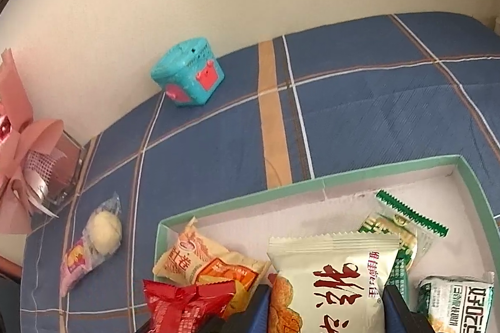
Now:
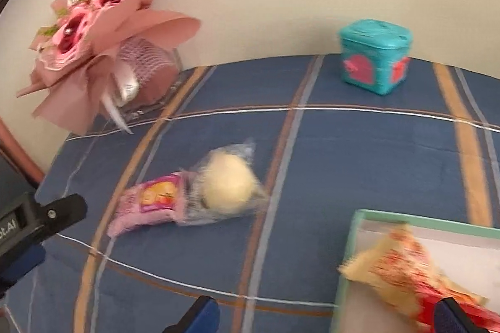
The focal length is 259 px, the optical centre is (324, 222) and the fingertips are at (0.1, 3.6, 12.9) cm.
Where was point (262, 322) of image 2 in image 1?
[140, 322]
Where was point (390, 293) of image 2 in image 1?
[179, 279]
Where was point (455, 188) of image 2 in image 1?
[255, 163]
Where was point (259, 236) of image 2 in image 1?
[130, 260]
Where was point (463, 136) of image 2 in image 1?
[264, 107]
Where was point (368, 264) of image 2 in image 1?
[162, 262]
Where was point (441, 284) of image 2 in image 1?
[215, 262]
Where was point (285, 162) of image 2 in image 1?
[136, 199]
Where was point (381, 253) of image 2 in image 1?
[169, 250]
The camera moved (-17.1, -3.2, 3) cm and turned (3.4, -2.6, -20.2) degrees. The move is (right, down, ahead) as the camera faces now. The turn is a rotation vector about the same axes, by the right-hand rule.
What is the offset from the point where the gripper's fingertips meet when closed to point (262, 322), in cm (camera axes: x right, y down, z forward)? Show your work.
In image 1: (140, 322)
Lens distortion: too large to triangulate
Depth by eye: about 19.2 cm
Right of the camera: about -4.9 cm
Down from the camera: about 8.0 cm
Offset = (right, down, depth) - fingertips = (-4.9, 8.0, 19.2) - (0.1, 3.6, 12.9) = (-5.0, 4.4, 6.3) cm
Is that point where the fingertips would close? no
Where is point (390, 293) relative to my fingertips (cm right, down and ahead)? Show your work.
In image 1: (179, 279)
Lens distortion: too large to triangulate
Depth by eye: about 16.6 cm
Right of the camera: about 4.5 cm
Down from the camera: about 4.8 cm
Offset = (right, down, depth) - fingertips = (4.5, 4.8, 16.6) - (0.1, 3.6, 12.9) = (4.4, 1.2, 3.7) cm
Is that point where the fingertips would close? no
